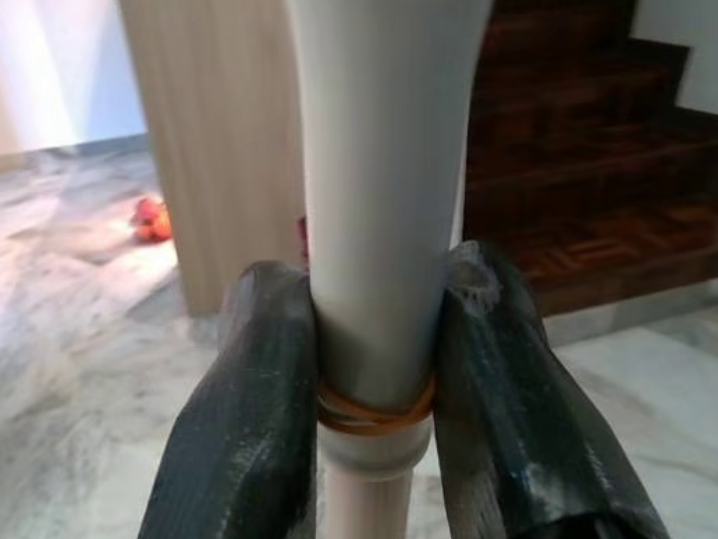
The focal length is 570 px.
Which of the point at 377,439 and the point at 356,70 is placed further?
the point at 377,439

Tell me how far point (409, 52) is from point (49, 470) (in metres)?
1.25

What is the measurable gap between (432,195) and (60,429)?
1.31m

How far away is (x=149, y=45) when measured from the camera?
1.15 m

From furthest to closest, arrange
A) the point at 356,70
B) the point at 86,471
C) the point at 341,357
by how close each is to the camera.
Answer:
the point at 86,471 > the point at 341,357 > the point at 356,70

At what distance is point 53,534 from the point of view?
3.126 ft

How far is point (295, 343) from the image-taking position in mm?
70

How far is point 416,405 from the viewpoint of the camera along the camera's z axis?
9.1cm

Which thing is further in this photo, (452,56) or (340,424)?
(340,424)

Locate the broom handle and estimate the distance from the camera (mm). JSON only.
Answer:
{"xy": [368, 190], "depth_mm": 69}

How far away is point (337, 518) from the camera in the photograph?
0.12 meters

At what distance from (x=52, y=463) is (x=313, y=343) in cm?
122.7

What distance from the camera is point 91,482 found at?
1.04 meters

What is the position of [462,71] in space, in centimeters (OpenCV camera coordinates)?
(1.2, -2.3, 6.6)

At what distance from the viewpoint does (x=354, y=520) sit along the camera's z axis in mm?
115

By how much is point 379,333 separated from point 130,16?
49.43 inches

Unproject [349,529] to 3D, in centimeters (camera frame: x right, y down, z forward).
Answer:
(-0.2, 5.3, 11.8)

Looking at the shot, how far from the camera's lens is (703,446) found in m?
1.04
